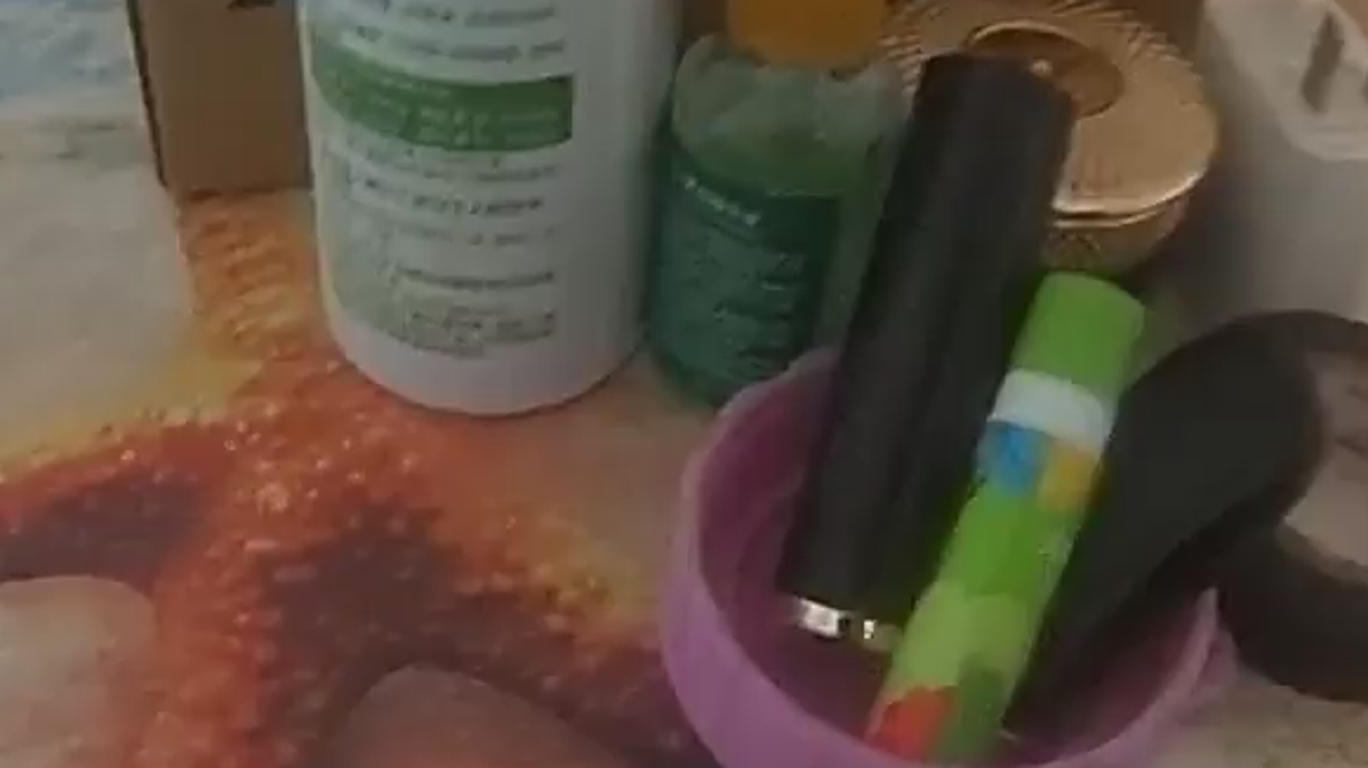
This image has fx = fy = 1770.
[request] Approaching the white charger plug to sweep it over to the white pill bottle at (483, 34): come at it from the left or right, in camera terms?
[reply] Right
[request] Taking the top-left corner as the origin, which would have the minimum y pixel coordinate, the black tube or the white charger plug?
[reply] The white charger plug
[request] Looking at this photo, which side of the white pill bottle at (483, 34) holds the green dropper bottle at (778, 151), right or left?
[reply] Right
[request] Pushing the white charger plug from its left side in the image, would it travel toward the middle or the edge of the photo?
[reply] The edge
